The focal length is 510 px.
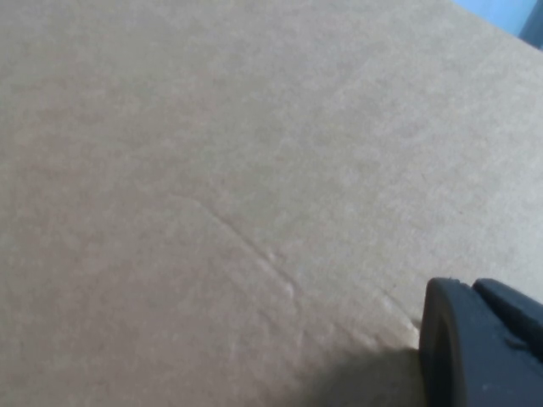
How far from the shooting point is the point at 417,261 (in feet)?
0.45

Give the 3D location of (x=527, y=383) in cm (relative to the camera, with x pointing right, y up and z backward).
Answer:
(3.7, -2.5, -7.4)

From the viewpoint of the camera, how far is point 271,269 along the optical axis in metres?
0.13

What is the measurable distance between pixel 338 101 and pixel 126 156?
0.241ft

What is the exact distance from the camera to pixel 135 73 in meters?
0.17

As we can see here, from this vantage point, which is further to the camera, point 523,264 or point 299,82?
point 299,82

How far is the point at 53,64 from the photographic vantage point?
169mm

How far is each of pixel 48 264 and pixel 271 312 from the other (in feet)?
0.18

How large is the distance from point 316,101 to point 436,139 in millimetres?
41

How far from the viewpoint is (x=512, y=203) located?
156mm

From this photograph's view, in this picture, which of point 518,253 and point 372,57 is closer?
point 518,253

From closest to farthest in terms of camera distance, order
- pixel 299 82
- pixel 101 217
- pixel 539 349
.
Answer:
pixel 539 349, pixel 101 217, pixel 299 82

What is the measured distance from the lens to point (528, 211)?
15.5cm

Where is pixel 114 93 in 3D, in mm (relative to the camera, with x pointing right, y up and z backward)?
(-48, 37, -164)

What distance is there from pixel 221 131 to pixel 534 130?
108mm

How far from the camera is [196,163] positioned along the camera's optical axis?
0.494ft

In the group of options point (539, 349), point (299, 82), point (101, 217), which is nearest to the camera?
point (539, 349)

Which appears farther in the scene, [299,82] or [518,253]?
[299,82]

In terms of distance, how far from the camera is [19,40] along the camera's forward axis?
174 mm

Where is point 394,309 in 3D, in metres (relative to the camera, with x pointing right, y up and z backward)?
(0.032, -0.025, -0.129)

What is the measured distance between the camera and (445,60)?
0.20 m

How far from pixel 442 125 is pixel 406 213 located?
4.3 cm

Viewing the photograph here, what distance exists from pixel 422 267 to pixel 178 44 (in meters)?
0.11
